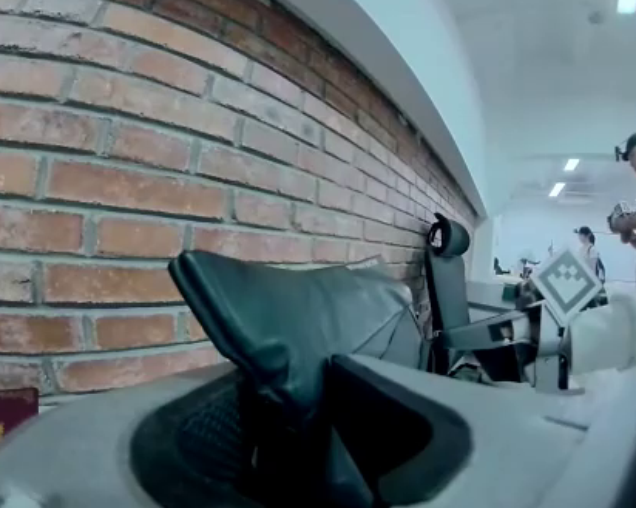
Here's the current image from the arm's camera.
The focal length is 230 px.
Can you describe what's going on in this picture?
A dark, leathery-looking item sits close to the camera, beside a brick wall. Farther back on the right are some equipment with a patterned marker on it and a person in a dark cap. The room has white walls and bright ceiling lights.
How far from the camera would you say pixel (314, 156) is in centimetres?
I'd say 44.3 cm.
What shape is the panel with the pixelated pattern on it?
A square, tilted like a diamond
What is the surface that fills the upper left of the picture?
It is a brick wall.
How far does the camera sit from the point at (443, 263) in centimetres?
Its depth is about 85.5 cm.
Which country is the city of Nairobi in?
Nairobi is in Kenya.
